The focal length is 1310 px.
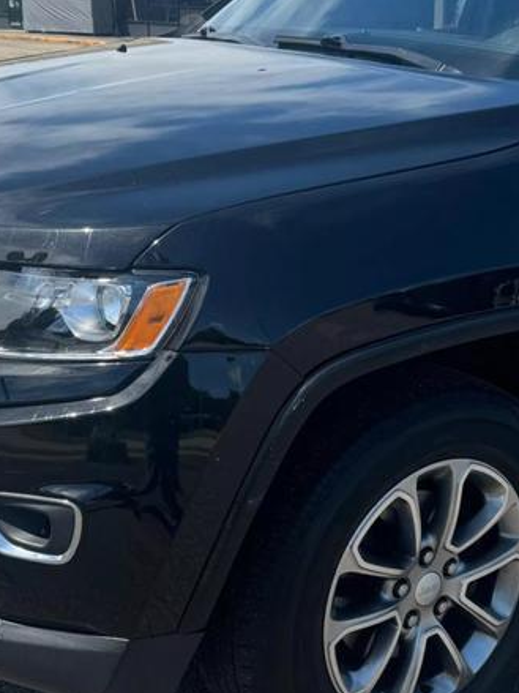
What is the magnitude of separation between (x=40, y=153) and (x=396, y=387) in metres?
0.79

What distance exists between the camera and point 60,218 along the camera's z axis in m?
2.25

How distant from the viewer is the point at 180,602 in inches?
89.2

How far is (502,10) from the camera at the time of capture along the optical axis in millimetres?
3320

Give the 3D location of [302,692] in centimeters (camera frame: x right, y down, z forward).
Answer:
(8, 65, 245)

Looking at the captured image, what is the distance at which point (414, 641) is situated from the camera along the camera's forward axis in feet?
8.71

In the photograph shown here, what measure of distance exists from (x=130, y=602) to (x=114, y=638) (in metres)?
0.08

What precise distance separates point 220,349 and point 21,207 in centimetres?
43

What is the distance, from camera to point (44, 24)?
1885 inches

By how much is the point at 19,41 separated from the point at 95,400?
41.5 metres

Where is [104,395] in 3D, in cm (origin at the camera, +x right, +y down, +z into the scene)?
(-25, 8, 216)

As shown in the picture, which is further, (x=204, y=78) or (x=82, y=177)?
(x=204, y=78)

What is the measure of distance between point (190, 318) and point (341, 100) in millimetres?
776

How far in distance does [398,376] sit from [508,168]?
46 cm

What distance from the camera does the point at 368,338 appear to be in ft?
7.63

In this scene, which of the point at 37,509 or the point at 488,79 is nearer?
the point at 37,509

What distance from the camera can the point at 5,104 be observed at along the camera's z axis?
9.53 feet

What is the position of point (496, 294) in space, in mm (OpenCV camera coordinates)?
(455, -100, 2504)

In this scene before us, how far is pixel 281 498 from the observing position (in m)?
2.38

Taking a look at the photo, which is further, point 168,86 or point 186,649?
point 168,86

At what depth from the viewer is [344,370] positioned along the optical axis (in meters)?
2.30
